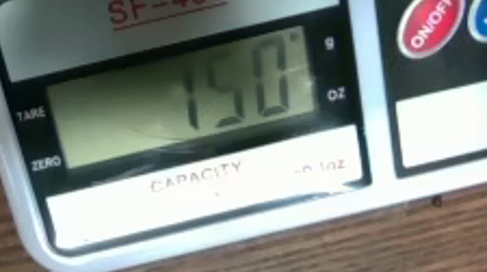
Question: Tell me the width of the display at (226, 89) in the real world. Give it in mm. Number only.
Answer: 17

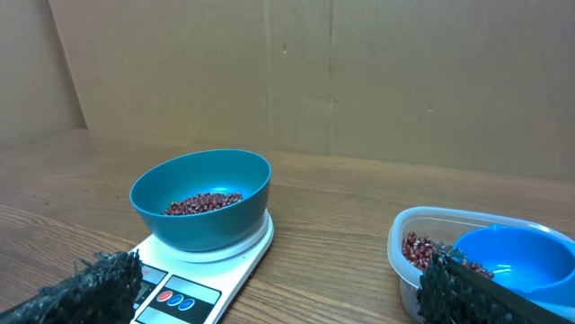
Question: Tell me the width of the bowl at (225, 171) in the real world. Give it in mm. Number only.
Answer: 135

